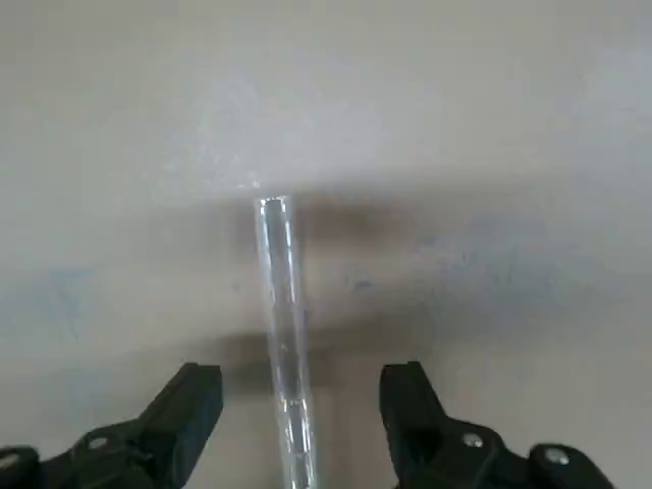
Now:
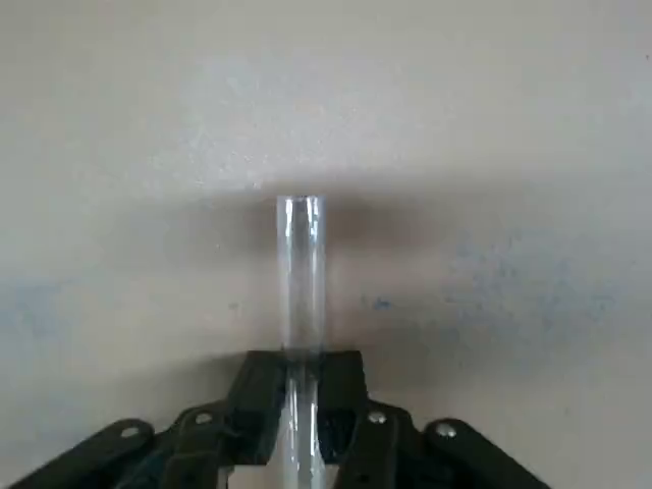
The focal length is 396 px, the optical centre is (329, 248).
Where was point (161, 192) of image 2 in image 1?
[172, 195]
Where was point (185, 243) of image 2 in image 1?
[194, 239]
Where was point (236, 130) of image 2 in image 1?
[235, 142]
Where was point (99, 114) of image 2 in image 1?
[119, 130]
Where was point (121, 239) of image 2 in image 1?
[139, 236]
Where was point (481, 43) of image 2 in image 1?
[440, 66]
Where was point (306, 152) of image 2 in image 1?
[294, 160]
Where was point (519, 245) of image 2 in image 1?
[476, 235]
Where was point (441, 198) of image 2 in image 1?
[410, 197]
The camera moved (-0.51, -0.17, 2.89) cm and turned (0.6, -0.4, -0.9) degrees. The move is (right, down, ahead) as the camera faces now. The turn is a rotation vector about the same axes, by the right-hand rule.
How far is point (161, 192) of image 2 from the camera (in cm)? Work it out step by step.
Match in image 1: (172, 195)
Lens distortion: small
With the camera's turn undone = (172, 195) rotated by (-0.6, 0.4, 0.9) degrees = (176, 197)
Shift in x = 176 - 161 = 15 px
Pixels from centre = 176 - 329 = -153 px
Depth = (focal length * move right - pixels from centre * move ahead) / shift = (396 * (-0.51) - (-153) * 2.89) / 15 = (-201.96 - (-442.17)) / 15 = 240.21 / 15 = 16.0 cm
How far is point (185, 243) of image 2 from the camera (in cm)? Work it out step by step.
Match in image 1: (194, 239)
Lens distortion: small
With the camera's turn undone = (194, 239) rotated by (-0.6, 0.4, 0.9) degrees = (197, 241)
Shift in x = 197 - 185 = 12 px
Pixels from centre = 197 - 329 = -132 px
Depth = (focal length * move right - pixels from centre * move ahead) / shift = (396 * (-0.51) - (-132) * 2.89) / 12 = (-201.96 - (-381.48)) / 12 = 179.52 / 12 = 15.0 cm
